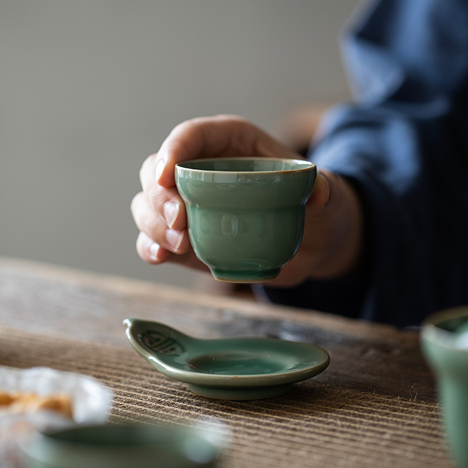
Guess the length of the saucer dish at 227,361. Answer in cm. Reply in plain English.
10.0 cm end to end.

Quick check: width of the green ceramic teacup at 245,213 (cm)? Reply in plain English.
6.1 cm

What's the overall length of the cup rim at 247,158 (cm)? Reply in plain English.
About 7.0 cm.

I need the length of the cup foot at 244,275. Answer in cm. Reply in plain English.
3.2 cm end to end.

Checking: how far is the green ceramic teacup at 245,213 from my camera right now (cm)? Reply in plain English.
Its depth is about 43.0 cm.

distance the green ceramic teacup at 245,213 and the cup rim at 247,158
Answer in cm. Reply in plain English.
Around 5.9 cm, point to point.

